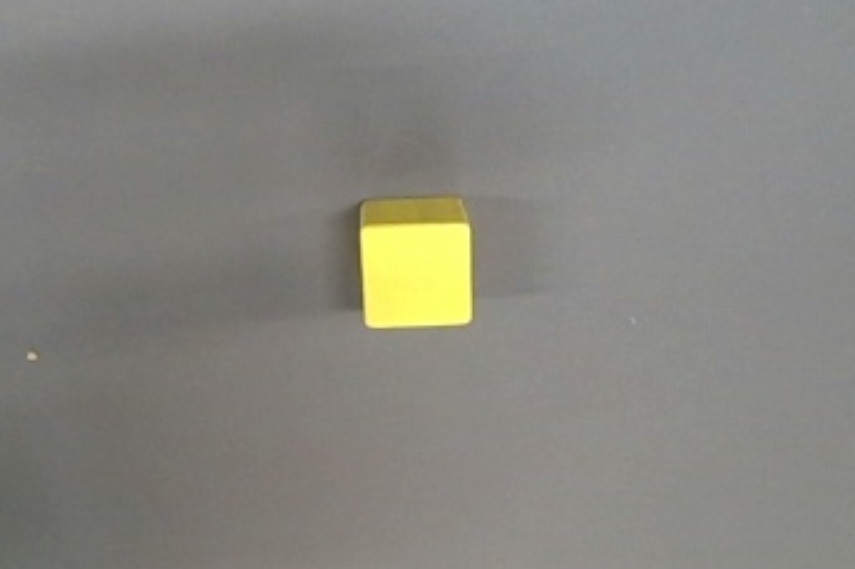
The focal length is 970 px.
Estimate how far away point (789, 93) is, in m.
0.460
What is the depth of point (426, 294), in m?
0.447
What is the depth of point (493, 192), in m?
0.478
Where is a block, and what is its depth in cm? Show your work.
Location: (416, 264)
Edges: (415, 197), (415, 329)
Size in the image = 329 − 197 = 132 px
Actual size ≈ 6.4 cm
Distance from the camera = focal length × actual size ÷ size in the image = 970 × 6.4 ÷ 132 = 47.0 cm
